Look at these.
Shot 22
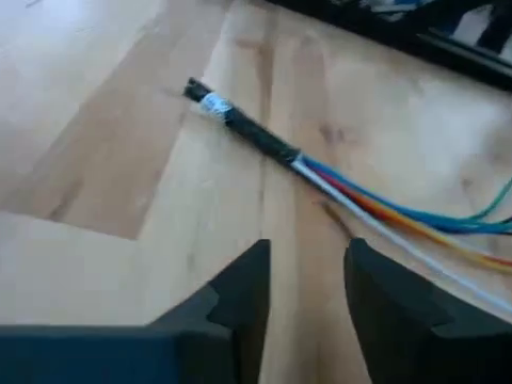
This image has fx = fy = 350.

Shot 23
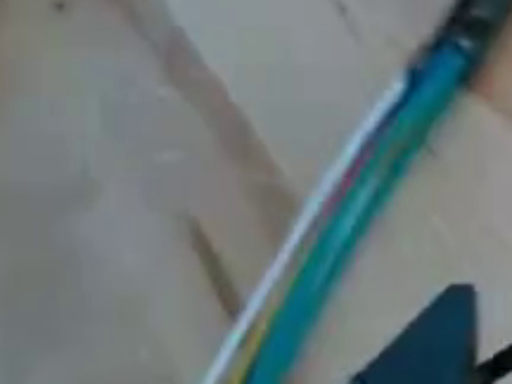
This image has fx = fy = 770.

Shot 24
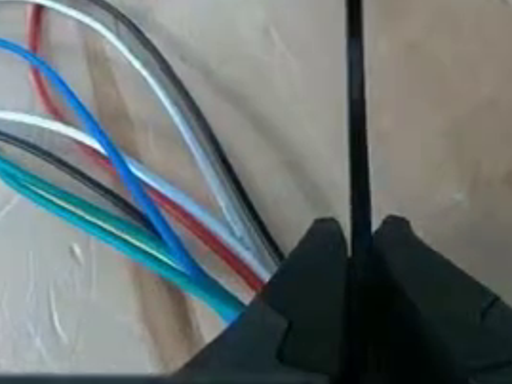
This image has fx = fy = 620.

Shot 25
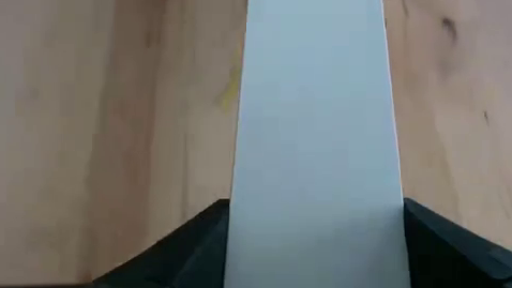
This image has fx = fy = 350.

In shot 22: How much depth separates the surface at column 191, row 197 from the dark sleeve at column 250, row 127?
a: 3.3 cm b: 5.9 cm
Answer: a
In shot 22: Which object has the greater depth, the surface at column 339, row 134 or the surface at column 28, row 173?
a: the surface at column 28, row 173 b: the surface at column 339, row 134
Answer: b
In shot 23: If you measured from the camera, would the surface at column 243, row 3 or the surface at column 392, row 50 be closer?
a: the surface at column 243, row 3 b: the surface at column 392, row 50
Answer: b
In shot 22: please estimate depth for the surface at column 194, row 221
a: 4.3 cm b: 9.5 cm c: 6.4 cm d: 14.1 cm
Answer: d
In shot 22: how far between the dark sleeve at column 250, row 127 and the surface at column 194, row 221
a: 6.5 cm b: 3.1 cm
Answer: a
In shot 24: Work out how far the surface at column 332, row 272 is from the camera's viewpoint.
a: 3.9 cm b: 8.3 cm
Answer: b
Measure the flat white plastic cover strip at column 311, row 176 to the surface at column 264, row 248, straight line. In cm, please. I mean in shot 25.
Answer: 2.2 cm
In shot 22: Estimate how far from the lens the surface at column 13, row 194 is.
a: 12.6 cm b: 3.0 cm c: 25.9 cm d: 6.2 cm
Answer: a
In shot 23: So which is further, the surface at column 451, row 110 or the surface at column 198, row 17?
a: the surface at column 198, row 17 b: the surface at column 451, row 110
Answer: a
